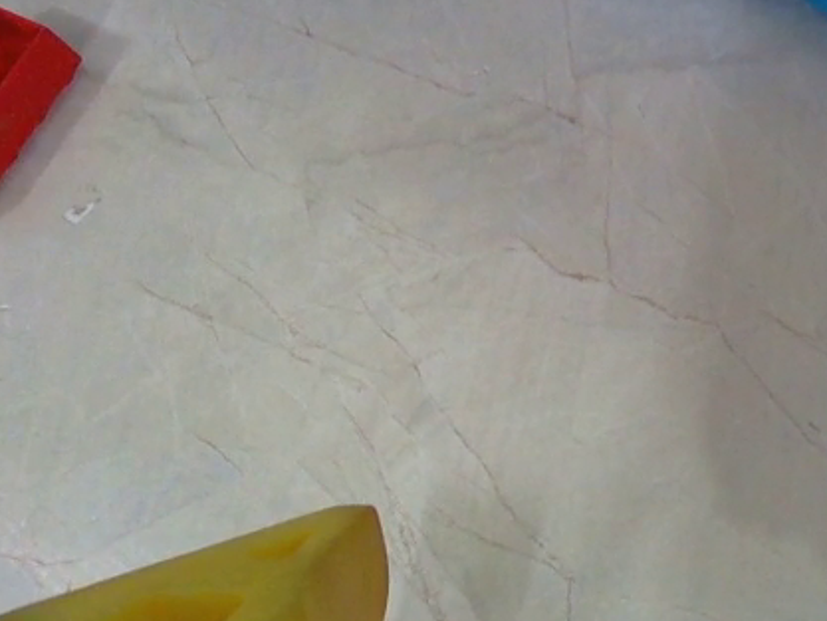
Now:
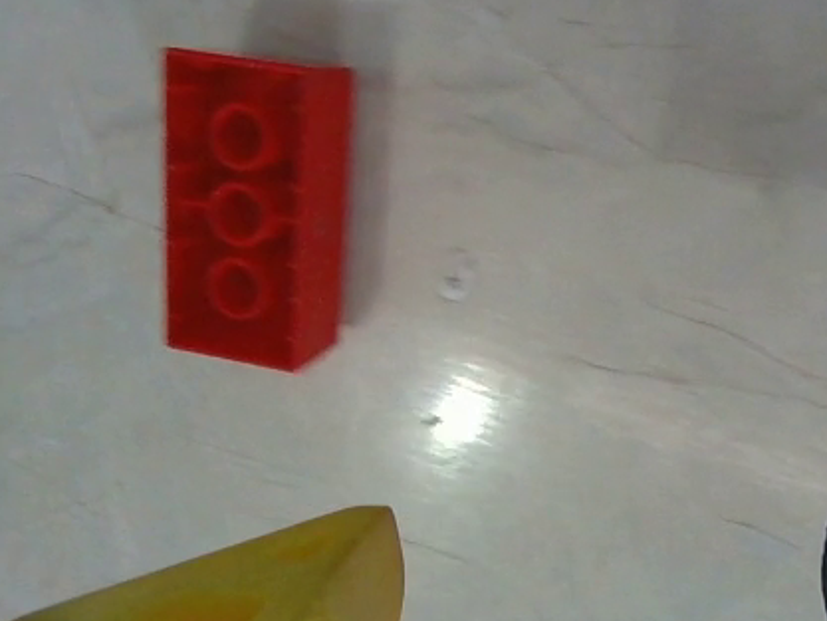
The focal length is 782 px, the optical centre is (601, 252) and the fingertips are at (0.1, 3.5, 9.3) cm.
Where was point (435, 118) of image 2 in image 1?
[121, 106]
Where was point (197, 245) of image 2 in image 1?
out of view
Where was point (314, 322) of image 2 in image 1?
out of view
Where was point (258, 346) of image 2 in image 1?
out of view
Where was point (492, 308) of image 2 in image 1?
[96, 234]
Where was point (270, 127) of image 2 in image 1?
[1, 53]
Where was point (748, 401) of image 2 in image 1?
[247, 343]
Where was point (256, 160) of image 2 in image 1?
out of view
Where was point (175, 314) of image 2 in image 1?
out of view
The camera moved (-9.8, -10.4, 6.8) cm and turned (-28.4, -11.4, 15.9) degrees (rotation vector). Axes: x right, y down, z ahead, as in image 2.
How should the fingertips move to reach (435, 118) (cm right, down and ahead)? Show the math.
Match in image 1: (121, 106)
Lens distortion: small
With the camera's turn undone = (121, 106) rotated by (28.4, 11.4, -15.9) degrees = (169, -182)
Parallax in y = -182 - 118 = -300 px
Pixels from centre = -182 - 252 = -434 px
Depth = (focal length × move down - pixels from centre × move ahead) / parallax = (782 × (-10.4) - (-434) × 6.8) / (-300) = (-8132.8 - (-2951.2)) / (-300) = -5181.6 / (-300) = 17.3 cm
Right of the camera = (x - centre x) × depth / focal length = (435 - 601) × 17.3 / 782 = -3.7 cm
Down from the camera = (y - centre y) × depth / focal length = (118 - 252) × 17.3 / 782 = -3.0 cm
Offset = (right, down, depth) - fingertips = (-3.7, -3.0, 17.3) - (0.1, 3.5, 9.3) = (-3.8, -6.5, 8.0) cm
Would the fingertips close on that exact spot? no
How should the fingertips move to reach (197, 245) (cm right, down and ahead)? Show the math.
Match in image 1: out of view, so can't triangulate
Estimated depth ≈ 16.4 cm
Right of the camera = (x - centre x) × depth / focal length = (197 - 601) × 16.4 / 782 = -8.5 cm
Down from the camera = (y - centre y) × depth / focal length = (245 - 252) × 16.4 / 782 = -0.1 cm
Offset = (right, down, depth) - fingertips = (-8.5, -0.1, 16.4) - (0.1, 3.5, 9.3) = (-8.6, -3.6, 7.1) cm
Would the fingertips close on that exact spot? no
